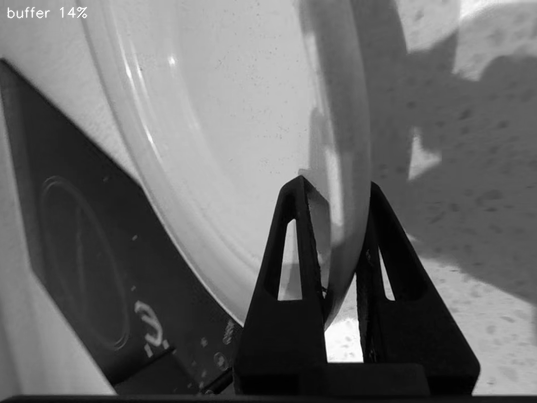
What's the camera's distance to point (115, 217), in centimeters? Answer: approximately 34.6 cm
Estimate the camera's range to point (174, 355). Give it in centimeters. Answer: approximately 34.3 cm
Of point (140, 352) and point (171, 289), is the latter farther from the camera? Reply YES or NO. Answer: NO
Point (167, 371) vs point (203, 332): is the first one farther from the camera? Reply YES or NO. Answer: YES
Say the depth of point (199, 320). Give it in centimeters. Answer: approximately 29.3 cm
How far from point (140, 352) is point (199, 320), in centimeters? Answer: approximately 14.7 cm
